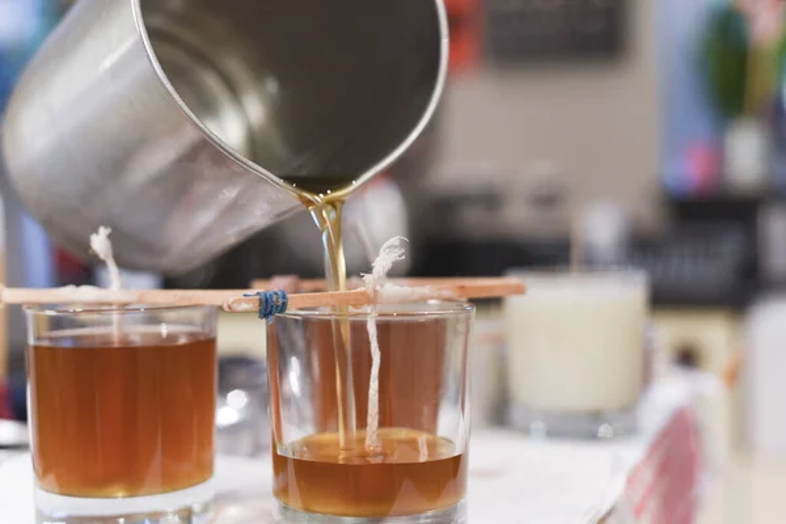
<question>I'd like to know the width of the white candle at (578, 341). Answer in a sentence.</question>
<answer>The white candle at (578, 341) is approximately 3.4 inches in width.</answer>
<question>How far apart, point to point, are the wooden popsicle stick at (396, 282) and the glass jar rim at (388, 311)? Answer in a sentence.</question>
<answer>The direct distance between the wooden popsicle stick at (396, 282) and the glass jar rim at (388, 311) works out to 2.6 inches.</answer>
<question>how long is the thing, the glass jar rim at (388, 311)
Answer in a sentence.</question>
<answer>Tip to tip, the glass jar rim at (388, 311) measures about 3.0 inches.</answer>
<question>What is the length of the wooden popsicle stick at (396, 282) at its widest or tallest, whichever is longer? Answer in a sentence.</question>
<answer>The real-world length of the wooden popsicle stick at (396, 282) comes to approximately 4.5 inches.</answer>
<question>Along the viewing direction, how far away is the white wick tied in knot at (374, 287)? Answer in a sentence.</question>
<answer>The range from the camera to the white wick tied in knot at (374, 287) is 21.3 inches.</answer>
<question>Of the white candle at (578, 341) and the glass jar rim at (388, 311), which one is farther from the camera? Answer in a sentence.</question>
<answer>Between the glass jar rim at (388, 311) and the white candle at (578, 341), the one lying at greater depth is the white candle.</answer>
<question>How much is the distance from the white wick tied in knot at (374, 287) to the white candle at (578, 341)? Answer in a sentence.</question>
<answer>A string stretched from the white wick tied in knot at (374, 287) to the white candle at (578, 341) would measure 8.2 inches.</answer>
